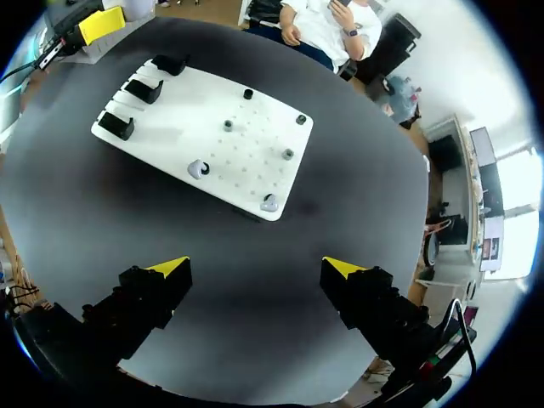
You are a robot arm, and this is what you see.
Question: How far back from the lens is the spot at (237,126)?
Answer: 0.209 m

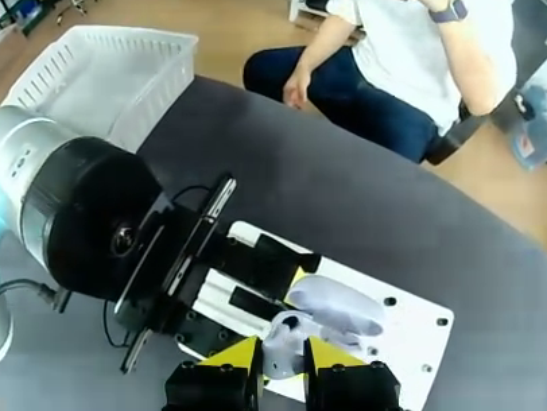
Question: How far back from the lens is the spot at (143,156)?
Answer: 0.360 m

